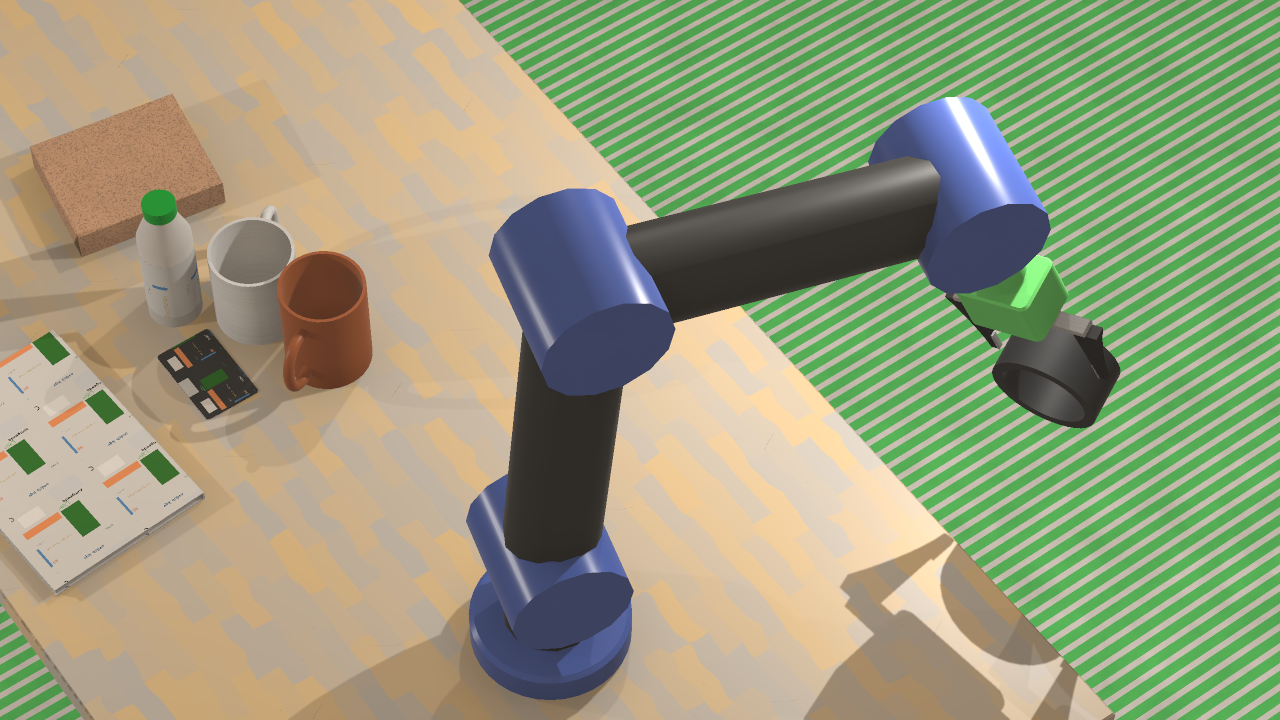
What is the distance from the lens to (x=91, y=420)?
9.774 ft

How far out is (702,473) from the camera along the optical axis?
9.725ft

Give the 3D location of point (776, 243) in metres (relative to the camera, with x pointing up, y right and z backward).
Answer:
(0.087, 0.102, -2.523)

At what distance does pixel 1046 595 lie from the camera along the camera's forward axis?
3.67m

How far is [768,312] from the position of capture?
3890mm

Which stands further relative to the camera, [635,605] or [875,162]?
[635,605]

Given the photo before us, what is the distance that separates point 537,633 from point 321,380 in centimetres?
38.2

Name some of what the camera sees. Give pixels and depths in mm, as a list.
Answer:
- book [77,467]: 2950 mm
- mug [249,276]: 3078 mm

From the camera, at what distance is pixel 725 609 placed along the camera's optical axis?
288.3 centimetres

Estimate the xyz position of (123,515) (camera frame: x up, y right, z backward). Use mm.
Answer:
(-134, -445, -2921)

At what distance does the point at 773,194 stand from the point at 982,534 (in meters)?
1.24

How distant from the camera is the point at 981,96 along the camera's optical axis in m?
4.08

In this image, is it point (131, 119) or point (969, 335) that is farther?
point (969, 335)

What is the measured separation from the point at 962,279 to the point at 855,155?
141.3cm

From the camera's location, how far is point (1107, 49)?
162.55 inches

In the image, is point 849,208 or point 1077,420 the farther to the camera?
point 1077,420

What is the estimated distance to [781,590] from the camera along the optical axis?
2895mm

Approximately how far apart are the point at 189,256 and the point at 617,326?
2.178ft
